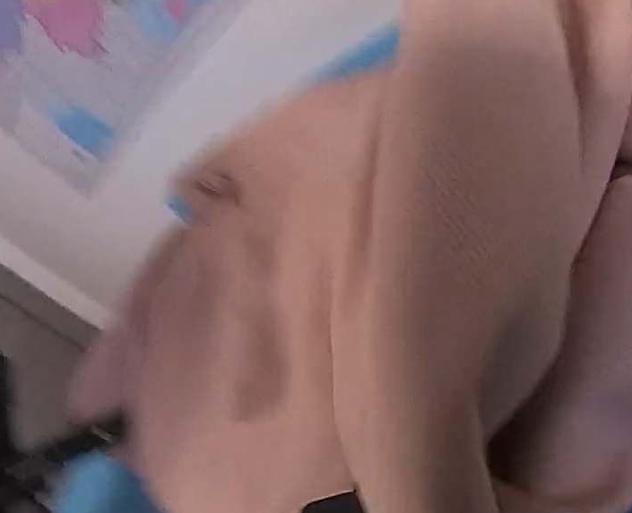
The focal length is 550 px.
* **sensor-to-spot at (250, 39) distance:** 36.9 centimeters
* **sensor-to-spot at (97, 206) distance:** 77.1 centimeters
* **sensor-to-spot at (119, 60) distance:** 46.6 centimeters
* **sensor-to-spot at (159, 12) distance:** 38.9 centimeters
